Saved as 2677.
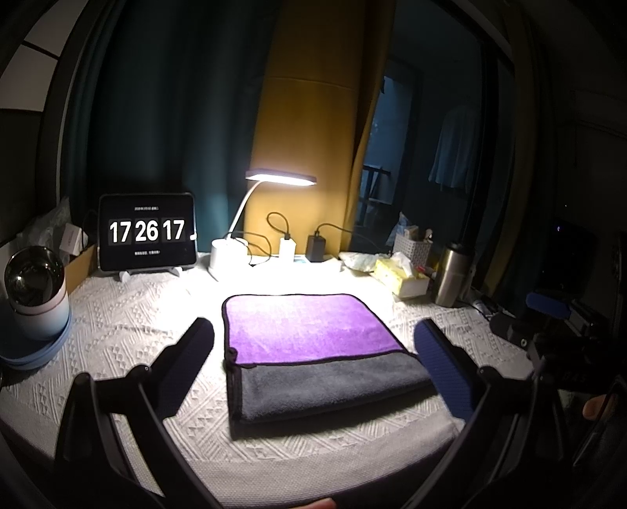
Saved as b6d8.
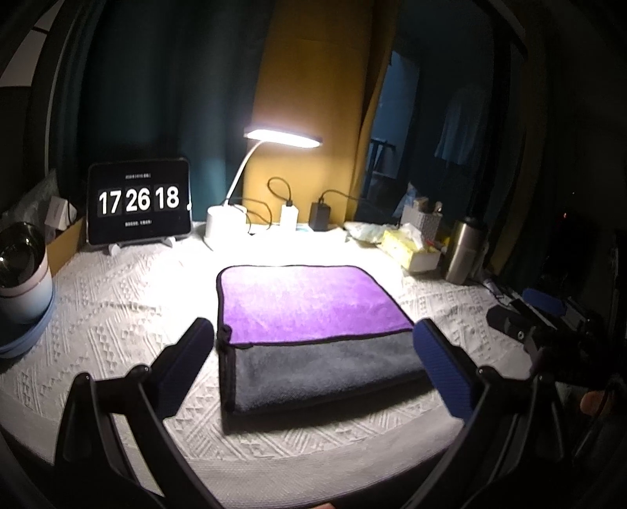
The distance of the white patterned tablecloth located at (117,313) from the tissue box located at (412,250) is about 548 millimeters.
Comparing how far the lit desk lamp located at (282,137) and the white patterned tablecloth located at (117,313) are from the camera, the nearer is the white patterned tablecloth.
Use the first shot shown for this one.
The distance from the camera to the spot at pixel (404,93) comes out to 2086 millimeters.
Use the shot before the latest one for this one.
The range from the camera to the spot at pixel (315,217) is 646 millimeters.
